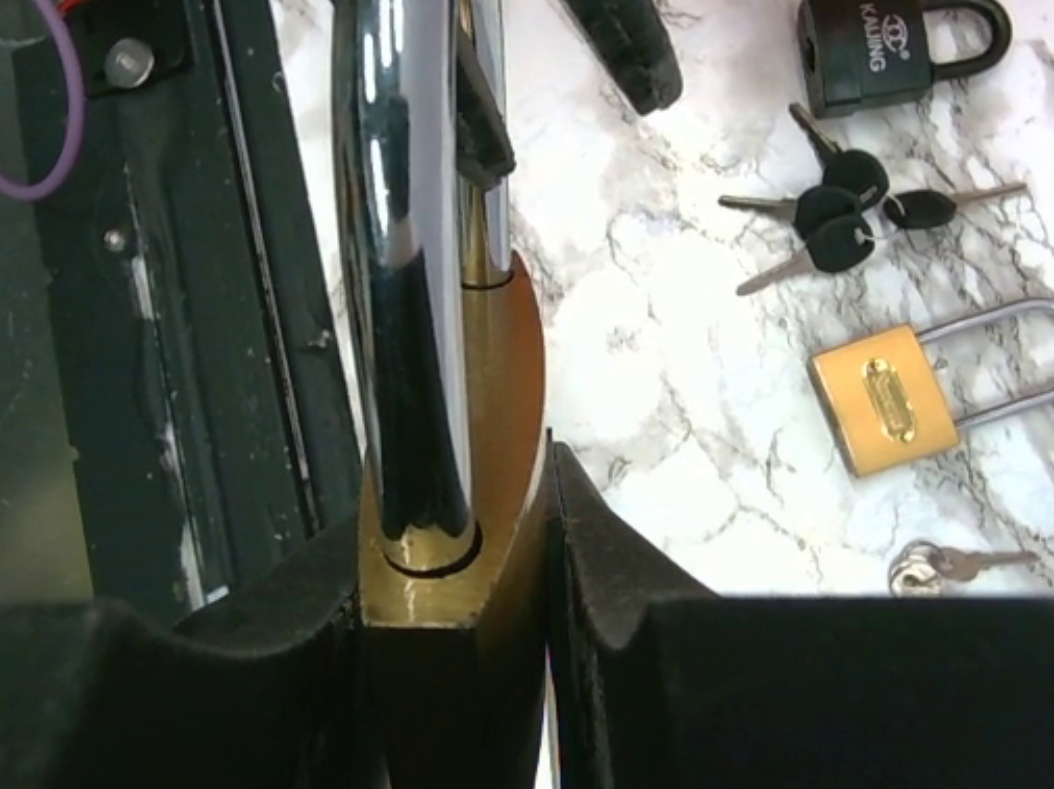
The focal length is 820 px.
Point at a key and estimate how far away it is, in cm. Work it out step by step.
Location: (840, 242)
Edge pixels: (743, 283), (872, 231)
Span in pixels = √((872 - 743)² + (283 - 231)²) = 139 px
True span ≈ 6.1 cm
Depth = focal length × true span / span in pixels = 820 × 6.1 / 139 = 36.0 cm
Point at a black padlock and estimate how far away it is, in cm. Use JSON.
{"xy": [859, 34], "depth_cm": 36.0}
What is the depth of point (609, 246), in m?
0.399
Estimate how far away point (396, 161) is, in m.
0.063
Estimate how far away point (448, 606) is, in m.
0.081
